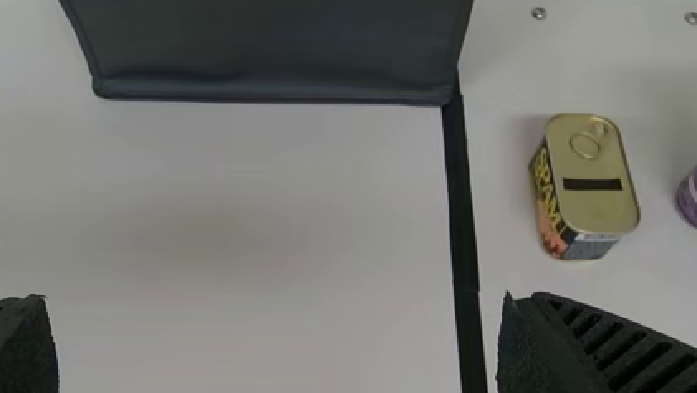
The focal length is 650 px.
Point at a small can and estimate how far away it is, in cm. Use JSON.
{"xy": [581, 179], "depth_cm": 46.2}
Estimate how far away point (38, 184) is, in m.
0.503
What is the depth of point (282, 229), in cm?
48.9
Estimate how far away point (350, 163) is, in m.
0.514
